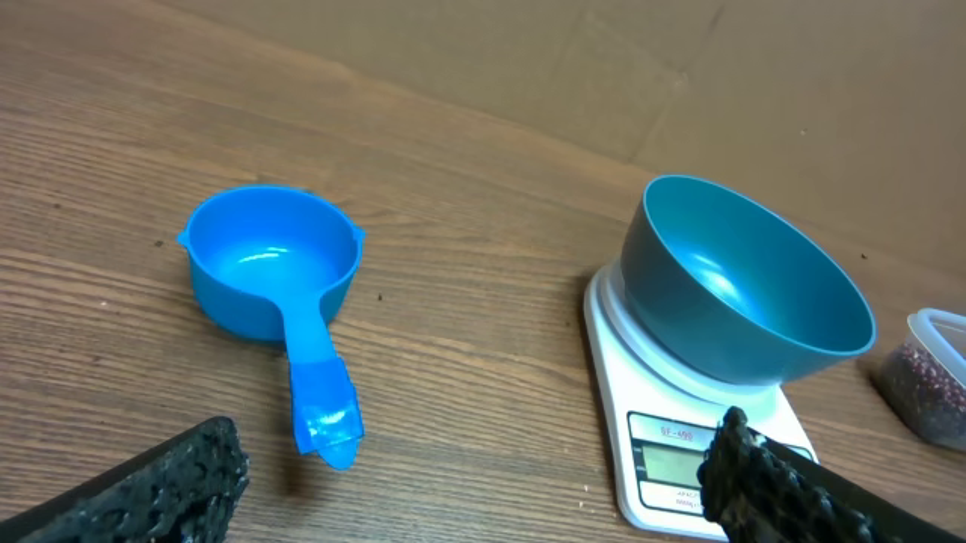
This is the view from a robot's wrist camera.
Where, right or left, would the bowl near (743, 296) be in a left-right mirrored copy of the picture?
Left
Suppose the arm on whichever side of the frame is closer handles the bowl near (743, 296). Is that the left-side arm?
No
